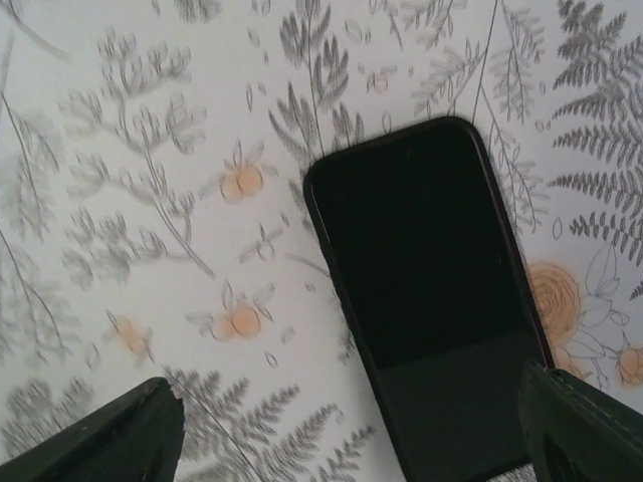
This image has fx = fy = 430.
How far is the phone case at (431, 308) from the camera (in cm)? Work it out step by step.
True span ≈ 8.0 cm
Opposite edges: (353, 335), (526, 277)
Apparent span = √((526 - 353)² + (335 - 277)²) = 182 px
Distance from the camera = focal length × true span / apparent span = 430 × 8.0 / 182 = 18.9 cm
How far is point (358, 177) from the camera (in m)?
0.175
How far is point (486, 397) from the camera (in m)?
0.188
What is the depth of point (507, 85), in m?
0.186
